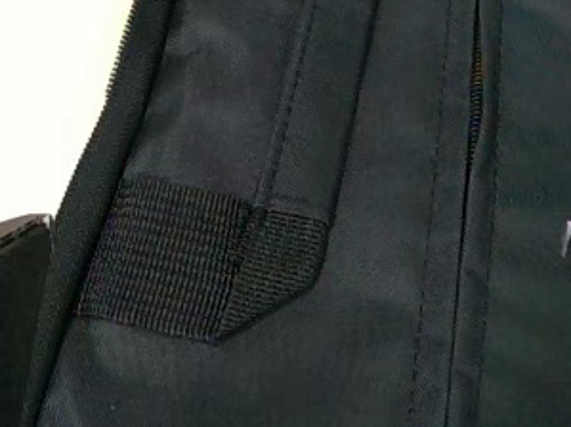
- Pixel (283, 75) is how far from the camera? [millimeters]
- 187 mm
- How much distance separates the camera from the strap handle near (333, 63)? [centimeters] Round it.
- 19 cm
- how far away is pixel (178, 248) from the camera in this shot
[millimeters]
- 169 mm
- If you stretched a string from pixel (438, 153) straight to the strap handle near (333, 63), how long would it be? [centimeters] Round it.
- 3 cm
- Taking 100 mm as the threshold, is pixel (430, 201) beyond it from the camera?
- yes
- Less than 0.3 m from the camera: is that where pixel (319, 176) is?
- yes
